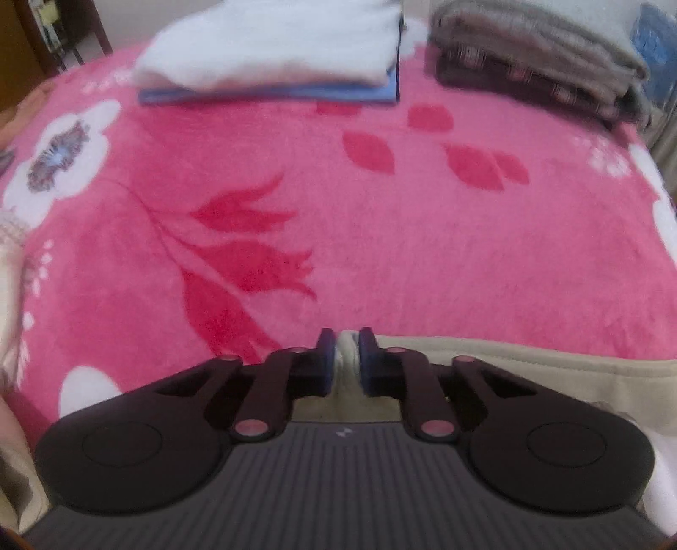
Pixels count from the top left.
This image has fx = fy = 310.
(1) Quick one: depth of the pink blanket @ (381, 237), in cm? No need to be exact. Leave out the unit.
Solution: 20
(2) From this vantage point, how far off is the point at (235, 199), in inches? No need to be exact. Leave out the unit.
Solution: 9
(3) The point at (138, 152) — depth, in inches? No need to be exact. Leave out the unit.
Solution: 10
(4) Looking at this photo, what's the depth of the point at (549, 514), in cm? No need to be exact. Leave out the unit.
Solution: 3
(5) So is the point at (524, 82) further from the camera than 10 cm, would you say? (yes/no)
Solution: yes
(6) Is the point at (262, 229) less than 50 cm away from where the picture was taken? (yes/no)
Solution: yes
